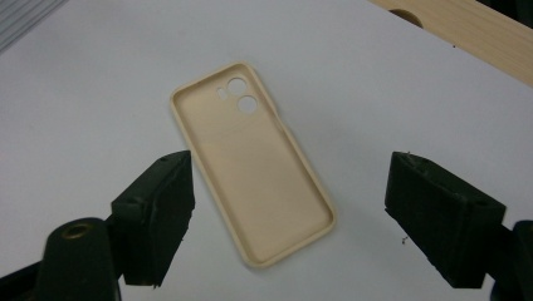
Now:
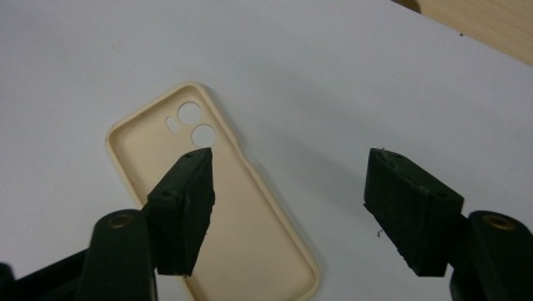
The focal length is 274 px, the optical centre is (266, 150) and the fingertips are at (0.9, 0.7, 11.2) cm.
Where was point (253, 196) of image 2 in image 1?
[284, 153]
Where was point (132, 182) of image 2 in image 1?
[189, 134]
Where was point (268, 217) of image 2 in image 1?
[295, 170]
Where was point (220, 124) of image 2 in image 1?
[261, 96]
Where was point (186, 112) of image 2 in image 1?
[234, 85]
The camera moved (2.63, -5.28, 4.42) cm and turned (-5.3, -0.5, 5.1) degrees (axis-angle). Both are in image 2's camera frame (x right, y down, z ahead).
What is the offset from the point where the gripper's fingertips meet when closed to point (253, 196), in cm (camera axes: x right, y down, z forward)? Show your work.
Match in image 1: (284, 153)
Lens distortion: small
Corrected for the turn = (284, 153) rotated by (5.3, 0.5, -5.1) degrees = (286, 126)
Parallax in y = 126 − 196 = -70 px
Pixels from centre = 126 − 150 = -24 px
Depth = (focal length × move down − pixels from centre × move ahead) ÷ parallax = (274 × (-5.28) − (-24) × 4.42) ÷ (-70) = (-1446.72 − (-106.08)) ÷ (-70) = -1340.64 ÷ (-70) = 19.2 cm
Right of the camera = (x − centre x) × depth ÷ focal length = (253 − 266) × 19.2 ÷ 274 = -0.9 cm
Down from the camera = (y − centre y) × depth ÷ focal length = (196 − 150) × 19.2 ÷ 274 = 3.2 cm
Offset = (right, down, depth) − fingertips = (-0.9, 3.2, 19.2) − (0.9, 0.7, 11.2) = (-1.8, 2.5, 8.0) cm
Would the fingertips close on that exact spot? no
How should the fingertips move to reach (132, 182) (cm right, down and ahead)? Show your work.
Match in image 1: (189, 134)
Lens distortion: small
Corrected for the turn = (189, 134) rotated by (5.3, 0.5, -5.1) degrees = (189, 115)
Parallax in y = 115 − 182 = -67 px
Pixels from centre = 115 − 150 = -35 px
Depth = (focal length × move down − pixels from centre × move ahead) ÷ parallax = (274 × (-5.28) − (-35) × 4.42) ÷ (-67) = (-1446.72 − (-154.7)) ÷ (-67) = -1292.02 ÷ (-67) = 19.3 cm
Right of the camera = (x − centre x) × depth ÷ focal length = (132 − 266) × 19.3 ÷ 274 = -9.4 cm
Down from the camera = (y − centre y) × depth ÷ focal length = (182 − 150) × 19.3 ÷ 274 = 2.3 cm
Offset = (right, down, depth) − fingertips = (-9.4, 2.3, 19.3) − (0.9, 0.7, 11.2) = (-10.3, 1.6, 8.1) cm
Would the fingertips close on that exact spot? no
